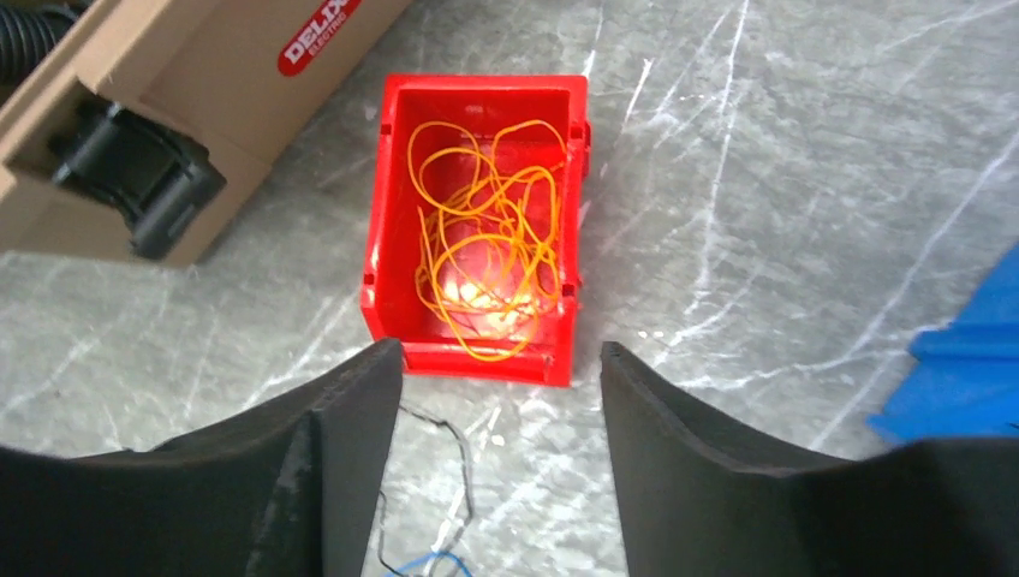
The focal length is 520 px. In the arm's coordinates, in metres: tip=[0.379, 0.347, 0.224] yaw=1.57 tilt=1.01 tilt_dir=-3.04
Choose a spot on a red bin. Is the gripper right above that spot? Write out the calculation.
Red bin: at (481, 88)
Going straight down, the gripper lands at: (552, 355)
Error right in the picture ≈ -0.037 m
Error up in the picture ≈ 0.152 m
Picture right, in the arm's axes = (cos(yaw), sin(yaw)) = (cos(1.57), sin(1.57)) = (0.001, 1.000)
Picture up, in the arm's axes = (-sin(yaw), cos(yaw)) = (-1.000, 0.001)
Move = error right × picture right + error up × picture up = -0.037 × (0.001, 1.000) + 0.152 × (-1.000, 0.001) = (-0.152, -0.037) m
Goal = tip + move = (0.379, 0.347) + (-0.152, -0.037) = (0.227, 0.310) m
Length of the move = √((-0.152)² + (-0.037)²) = 0.156 m
Lined up (within 0.02 m)? 0.156 ≥ 0.02, so no
